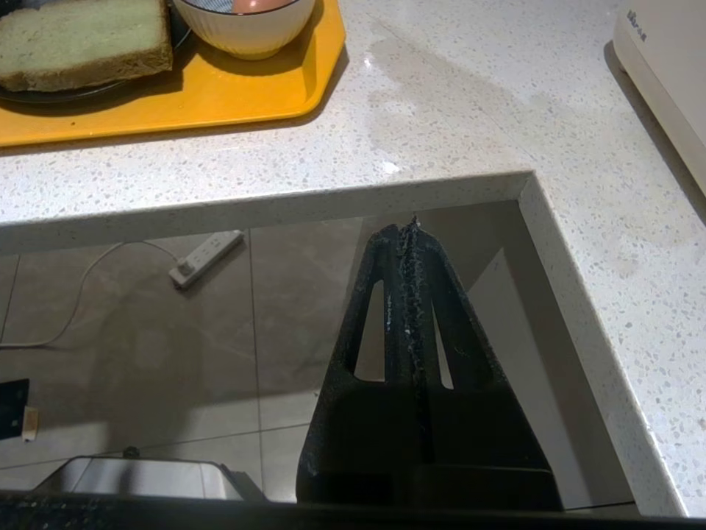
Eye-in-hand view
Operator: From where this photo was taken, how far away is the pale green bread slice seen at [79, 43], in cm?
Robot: 36.6 centimeters.
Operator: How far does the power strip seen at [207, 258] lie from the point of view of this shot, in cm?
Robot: 127.7 centimeters.
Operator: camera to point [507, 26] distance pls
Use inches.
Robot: 18.0 inches.
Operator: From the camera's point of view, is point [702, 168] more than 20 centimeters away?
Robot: Yes.
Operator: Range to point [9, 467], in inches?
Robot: 40.9 inches.
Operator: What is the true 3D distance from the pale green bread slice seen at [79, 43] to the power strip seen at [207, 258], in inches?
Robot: 37.1 inches.
